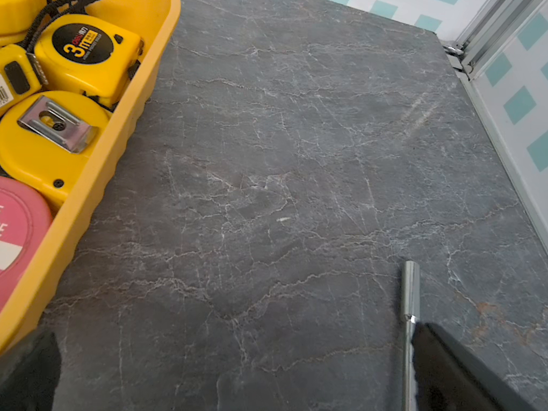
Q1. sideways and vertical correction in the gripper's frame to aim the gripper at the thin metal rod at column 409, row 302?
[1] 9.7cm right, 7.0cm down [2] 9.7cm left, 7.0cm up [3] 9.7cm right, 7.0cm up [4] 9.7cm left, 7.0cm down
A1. 1

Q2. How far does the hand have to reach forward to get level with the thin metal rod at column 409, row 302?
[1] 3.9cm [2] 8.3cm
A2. 2

